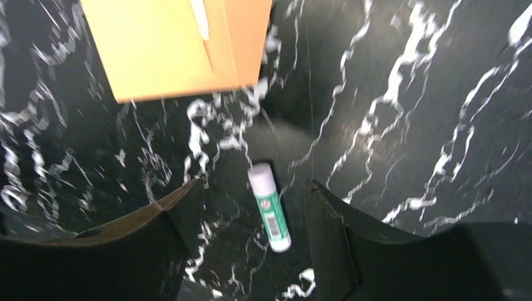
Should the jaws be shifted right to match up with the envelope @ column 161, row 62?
No.
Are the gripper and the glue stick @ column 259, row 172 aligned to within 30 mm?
No.
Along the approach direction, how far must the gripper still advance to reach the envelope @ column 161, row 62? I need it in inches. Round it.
4 in.
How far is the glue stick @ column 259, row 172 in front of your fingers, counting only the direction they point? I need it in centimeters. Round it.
5 cm.
